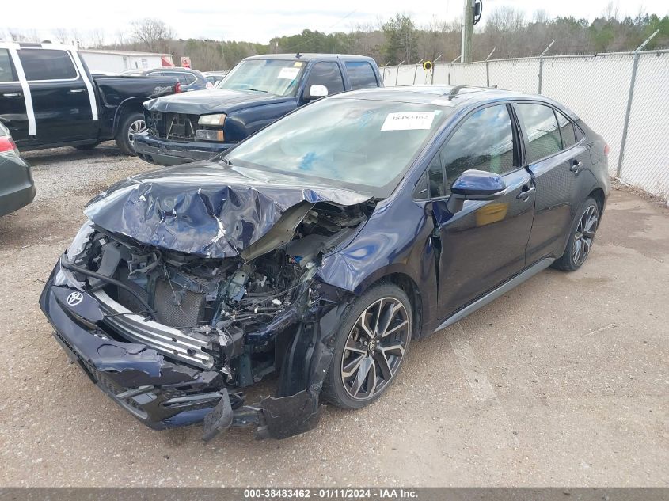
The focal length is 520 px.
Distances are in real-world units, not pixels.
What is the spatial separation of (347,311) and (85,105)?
25.5ft

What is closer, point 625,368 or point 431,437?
point 431,437

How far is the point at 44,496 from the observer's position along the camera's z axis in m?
2.30

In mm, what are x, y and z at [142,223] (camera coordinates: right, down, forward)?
(-1009, -141, 2703)

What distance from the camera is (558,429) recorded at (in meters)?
2.86

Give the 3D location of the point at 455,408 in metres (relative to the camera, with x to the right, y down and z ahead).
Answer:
(0.71, 0.92, 3.01)

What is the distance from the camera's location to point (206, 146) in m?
6.34

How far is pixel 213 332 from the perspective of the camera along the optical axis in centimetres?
239

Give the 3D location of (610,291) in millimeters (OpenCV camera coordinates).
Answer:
(2469, 369, 4621)

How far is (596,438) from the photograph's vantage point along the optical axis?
9.18ft

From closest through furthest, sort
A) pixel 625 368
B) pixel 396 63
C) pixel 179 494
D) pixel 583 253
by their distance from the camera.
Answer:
1. pixel 179 494
2. pixel 625 368
3. pixel 583 253
4. pixel 396 63

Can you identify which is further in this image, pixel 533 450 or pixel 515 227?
pixel 515 227

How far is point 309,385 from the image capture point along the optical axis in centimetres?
251

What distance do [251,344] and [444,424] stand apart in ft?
4.00

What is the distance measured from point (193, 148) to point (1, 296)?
291cm

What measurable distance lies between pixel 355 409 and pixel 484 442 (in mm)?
710

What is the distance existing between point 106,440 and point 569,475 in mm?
2338

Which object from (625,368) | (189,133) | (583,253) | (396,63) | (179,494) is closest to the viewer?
(179,494)

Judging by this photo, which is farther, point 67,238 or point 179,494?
point 67,238

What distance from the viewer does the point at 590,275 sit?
4.95m

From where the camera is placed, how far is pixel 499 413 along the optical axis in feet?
9.78

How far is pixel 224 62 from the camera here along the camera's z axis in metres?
64.1

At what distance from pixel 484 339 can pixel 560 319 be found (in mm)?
787
